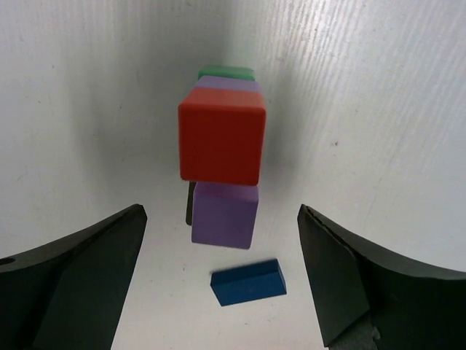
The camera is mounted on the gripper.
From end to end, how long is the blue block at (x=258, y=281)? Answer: Around 6.2 cm.
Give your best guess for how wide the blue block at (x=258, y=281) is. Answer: Around 3.1 cm.
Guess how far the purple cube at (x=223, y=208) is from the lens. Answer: Around 13.3 cm.
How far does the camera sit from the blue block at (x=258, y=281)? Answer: Around 23.7 cm.
